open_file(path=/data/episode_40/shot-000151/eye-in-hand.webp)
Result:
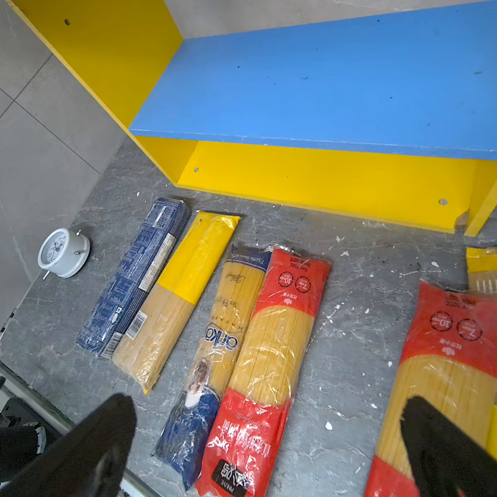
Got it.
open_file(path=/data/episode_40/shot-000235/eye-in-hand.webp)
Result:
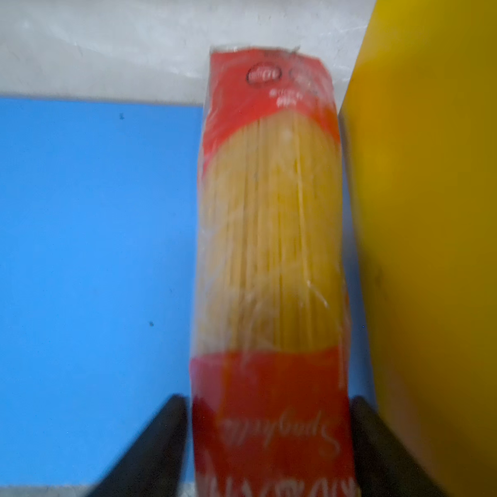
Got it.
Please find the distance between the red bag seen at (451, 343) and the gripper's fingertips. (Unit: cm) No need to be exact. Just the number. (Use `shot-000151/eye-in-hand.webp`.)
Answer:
27
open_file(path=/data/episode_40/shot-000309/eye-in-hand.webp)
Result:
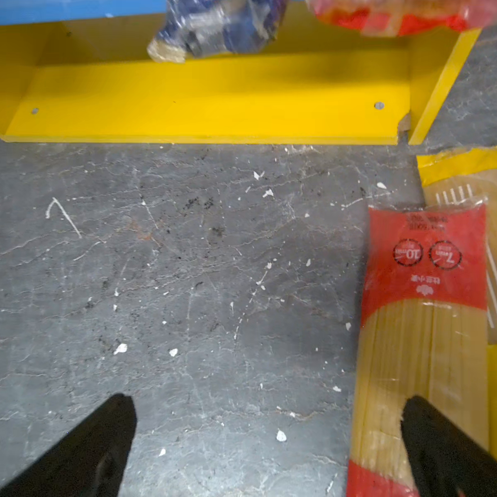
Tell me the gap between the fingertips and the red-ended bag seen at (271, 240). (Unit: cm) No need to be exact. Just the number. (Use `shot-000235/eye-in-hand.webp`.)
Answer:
5
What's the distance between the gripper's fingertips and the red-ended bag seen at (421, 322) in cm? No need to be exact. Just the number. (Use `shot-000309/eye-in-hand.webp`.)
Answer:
15
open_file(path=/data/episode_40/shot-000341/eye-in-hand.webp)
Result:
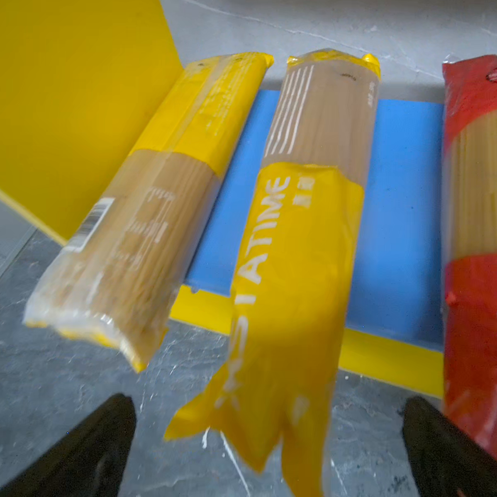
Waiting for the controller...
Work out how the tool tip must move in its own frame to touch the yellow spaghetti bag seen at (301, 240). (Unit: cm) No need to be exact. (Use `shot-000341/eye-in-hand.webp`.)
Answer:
right: 2; up: 3; forward: 7
